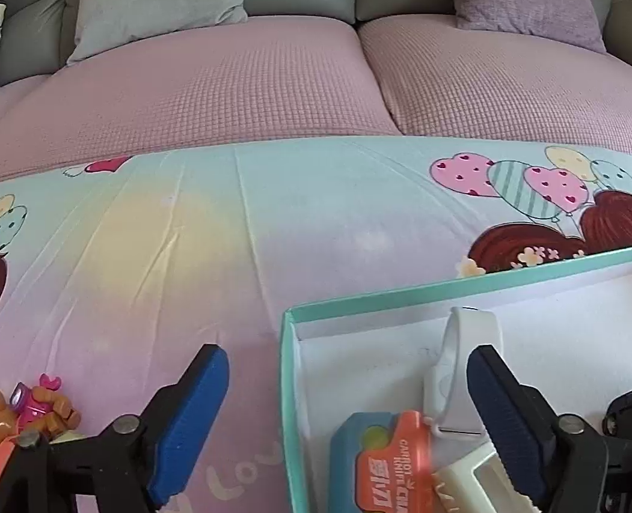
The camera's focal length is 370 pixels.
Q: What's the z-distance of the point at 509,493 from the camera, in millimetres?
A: Approximately 111 millimetres.
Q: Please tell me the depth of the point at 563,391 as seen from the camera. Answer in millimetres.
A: Approximately 154 millimetres.
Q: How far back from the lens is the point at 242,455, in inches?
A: Approximately 6.1 inches.
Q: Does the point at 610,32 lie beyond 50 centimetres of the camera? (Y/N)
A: Y.
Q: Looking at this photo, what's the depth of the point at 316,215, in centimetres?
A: Approximately 24.9 centimetres.
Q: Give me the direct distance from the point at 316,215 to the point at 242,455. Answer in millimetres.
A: Approximately 158 millimetres.
